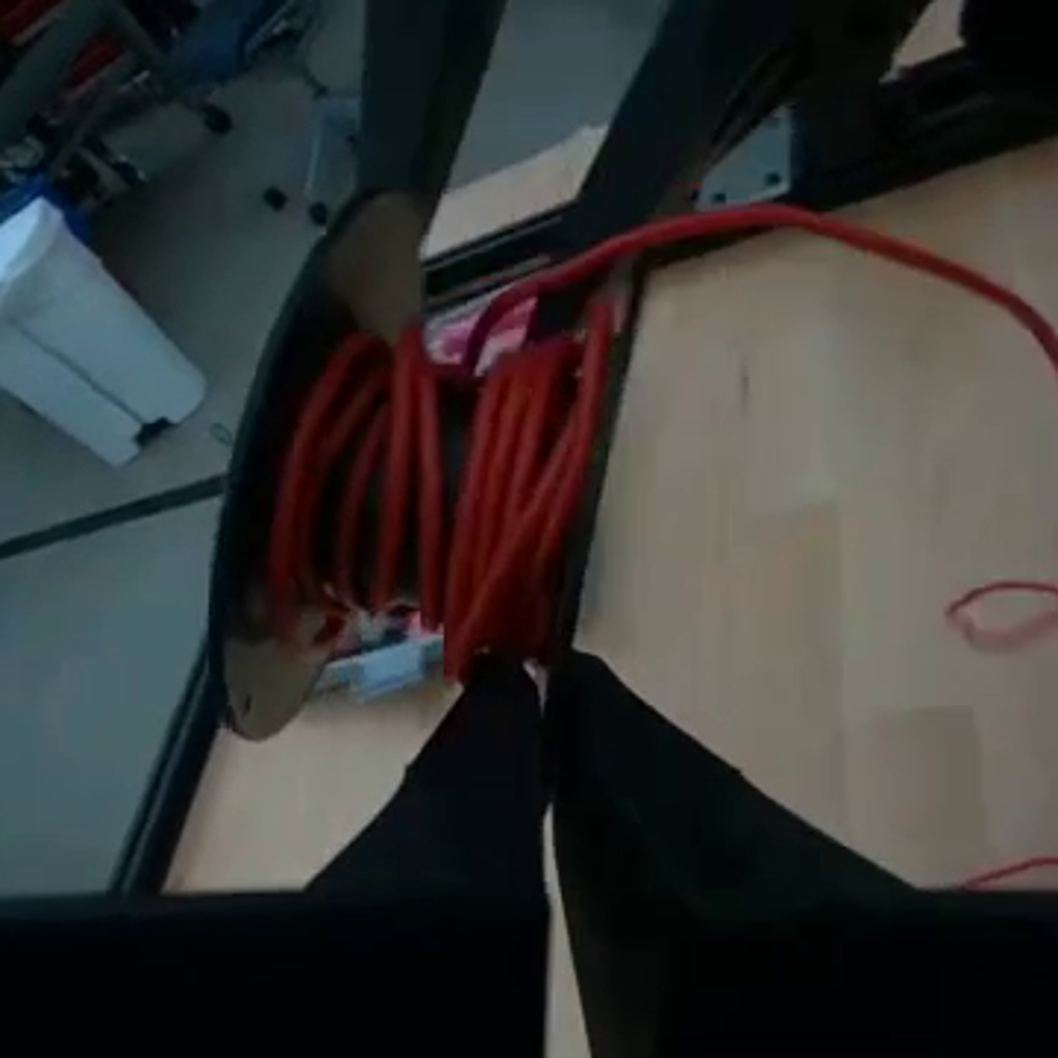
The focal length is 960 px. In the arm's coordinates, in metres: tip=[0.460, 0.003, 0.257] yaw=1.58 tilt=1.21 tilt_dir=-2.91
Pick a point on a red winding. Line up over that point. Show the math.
Red winding: at (442, 483)
Where the gripper would land: (561, 703)
Offset right in the image: about -0.004 m
Offset up in the image: about 0.019 m
Image right, in the arm's axes = (cos(yaw), sin(yaw)) = (cos(1.58), sin(1.58)) = (-0.009, 1.000)
Image up, in the arm's axes = (-sin(yaw), cos(yaw)) = (-1.000, -0.009)
Move = offset right * image right + offset up * image up = -0.004 * (-0.009, 1.000) + 0.019 * (-1.000, -0.009) = (-0.019, -0.004) m
Goal = tip + move = (0.460, 0.003) + (-0.019, -0.004) = (0.441, -0.001) m
Distance to move = sqrt((-0.019)^2 + (-0.004)^2) = 0.019 m
Lined up already (within 0.02 m)? 0.019 < 0.02, so yes
